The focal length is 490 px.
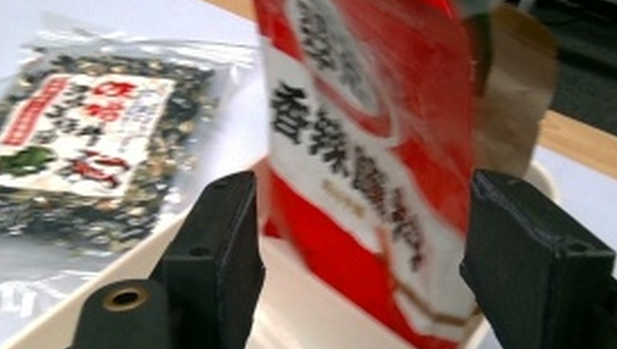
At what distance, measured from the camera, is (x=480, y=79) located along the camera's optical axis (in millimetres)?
176

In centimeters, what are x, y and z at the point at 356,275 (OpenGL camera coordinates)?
(2.1, -4.4, -21.0)

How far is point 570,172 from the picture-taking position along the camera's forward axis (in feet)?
1.125

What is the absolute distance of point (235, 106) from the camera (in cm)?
38.0

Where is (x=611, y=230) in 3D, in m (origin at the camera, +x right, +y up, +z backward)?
(0.195, -0.036, -0.307)

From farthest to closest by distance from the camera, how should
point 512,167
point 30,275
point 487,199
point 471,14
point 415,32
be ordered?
point 30,275, point 512,167, point 471,14, point 415,32, point 487,199

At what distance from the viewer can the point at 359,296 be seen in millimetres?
210

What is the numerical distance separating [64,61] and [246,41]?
151 mm

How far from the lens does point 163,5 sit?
0.489 metres

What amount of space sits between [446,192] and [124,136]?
0.846ft

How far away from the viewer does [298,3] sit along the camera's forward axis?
0.551ft

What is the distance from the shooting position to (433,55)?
114 millimetres

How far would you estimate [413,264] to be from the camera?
172 mm

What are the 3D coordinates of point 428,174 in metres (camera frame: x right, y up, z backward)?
(0.035, 0.000, -0.142)

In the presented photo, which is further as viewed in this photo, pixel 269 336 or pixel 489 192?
pixel 269 336

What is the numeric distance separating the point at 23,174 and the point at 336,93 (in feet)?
0.741

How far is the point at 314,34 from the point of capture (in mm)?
172

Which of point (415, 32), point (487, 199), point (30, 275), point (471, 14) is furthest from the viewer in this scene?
point (30, 275)

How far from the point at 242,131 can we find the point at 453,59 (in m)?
0.266

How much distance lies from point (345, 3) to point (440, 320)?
0.110 meters

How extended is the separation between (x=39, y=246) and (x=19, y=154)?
7.8cm

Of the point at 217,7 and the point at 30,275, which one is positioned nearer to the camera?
the point at 30,275

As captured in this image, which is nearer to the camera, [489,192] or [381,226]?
[489,192]
